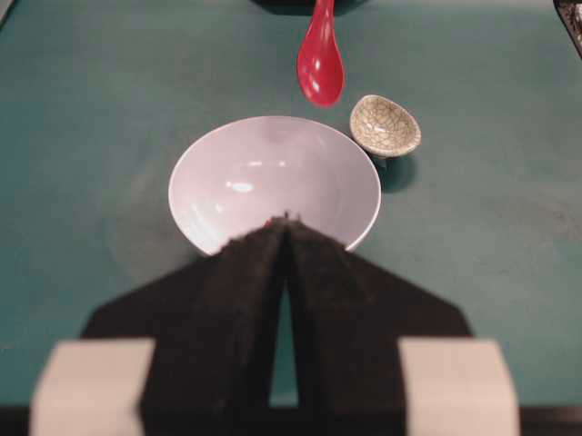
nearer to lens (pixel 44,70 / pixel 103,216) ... pixel 103,216
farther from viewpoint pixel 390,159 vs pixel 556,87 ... pixel 556,87
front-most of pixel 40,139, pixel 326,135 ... pixel 326,135
